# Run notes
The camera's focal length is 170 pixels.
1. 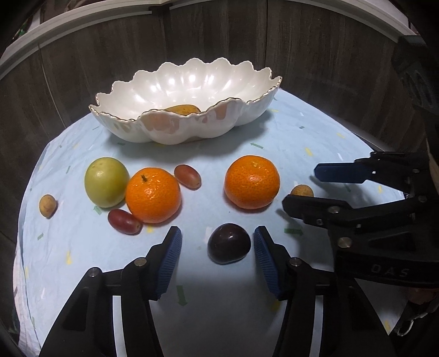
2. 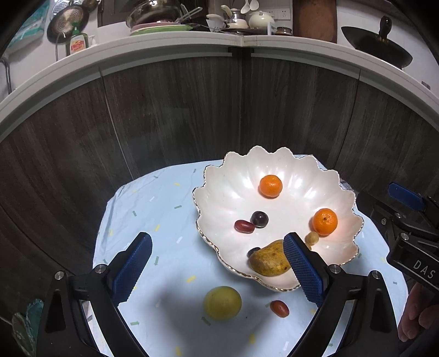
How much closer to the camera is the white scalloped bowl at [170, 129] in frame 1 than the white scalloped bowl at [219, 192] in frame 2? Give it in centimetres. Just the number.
16.6
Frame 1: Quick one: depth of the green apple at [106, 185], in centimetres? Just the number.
12.2
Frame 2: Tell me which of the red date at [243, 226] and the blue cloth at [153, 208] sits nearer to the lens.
red date
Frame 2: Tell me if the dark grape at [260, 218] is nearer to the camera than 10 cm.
Nope.
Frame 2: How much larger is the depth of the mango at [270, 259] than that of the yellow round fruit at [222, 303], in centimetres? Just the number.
3.1
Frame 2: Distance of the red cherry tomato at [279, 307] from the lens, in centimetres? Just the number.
16.8
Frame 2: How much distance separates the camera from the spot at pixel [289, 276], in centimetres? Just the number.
19.2
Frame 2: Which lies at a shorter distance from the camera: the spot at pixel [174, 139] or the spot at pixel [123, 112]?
spot at pixel [123, 112]
